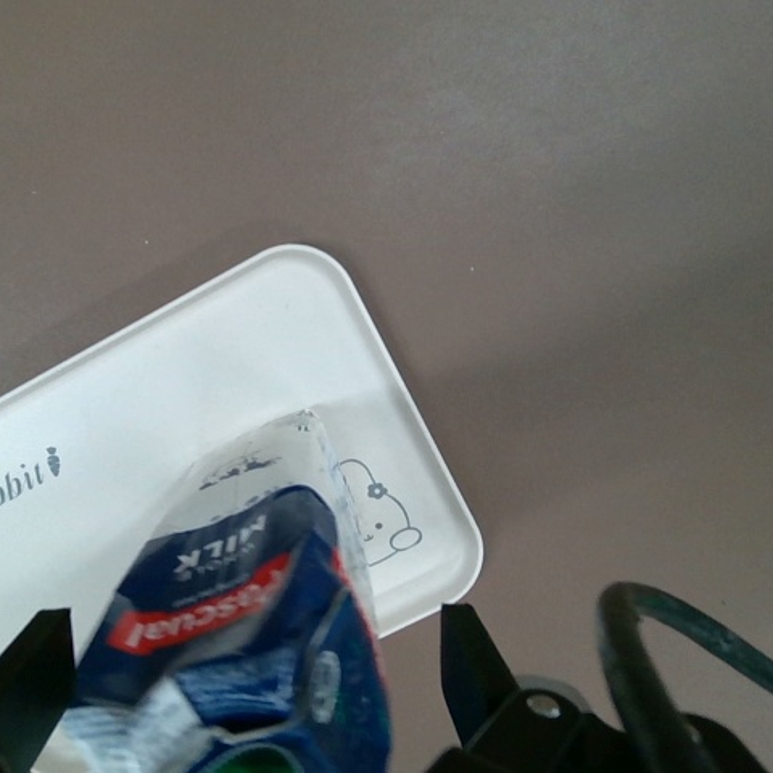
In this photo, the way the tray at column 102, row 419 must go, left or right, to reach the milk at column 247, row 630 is right.
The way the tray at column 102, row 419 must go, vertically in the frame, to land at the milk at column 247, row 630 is down.
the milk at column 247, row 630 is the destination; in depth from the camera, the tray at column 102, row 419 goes closer
